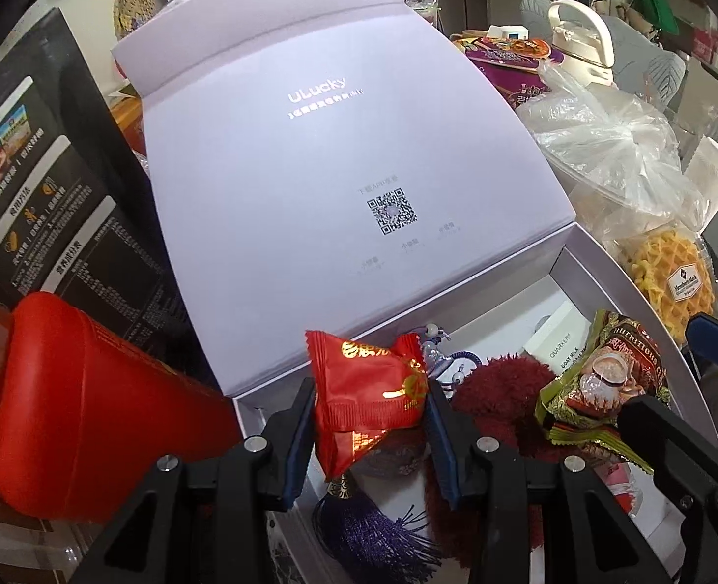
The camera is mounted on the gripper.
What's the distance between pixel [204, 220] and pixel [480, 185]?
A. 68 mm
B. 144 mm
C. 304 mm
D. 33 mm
B
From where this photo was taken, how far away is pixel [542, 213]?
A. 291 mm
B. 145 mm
B
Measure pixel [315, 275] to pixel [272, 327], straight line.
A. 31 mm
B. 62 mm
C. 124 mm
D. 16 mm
A
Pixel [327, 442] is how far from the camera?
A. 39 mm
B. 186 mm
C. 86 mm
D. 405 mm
C
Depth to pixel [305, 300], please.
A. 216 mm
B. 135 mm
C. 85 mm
B
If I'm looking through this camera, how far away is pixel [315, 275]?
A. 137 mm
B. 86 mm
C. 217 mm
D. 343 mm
A
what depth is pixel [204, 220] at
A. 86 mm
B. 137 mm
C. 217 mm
B
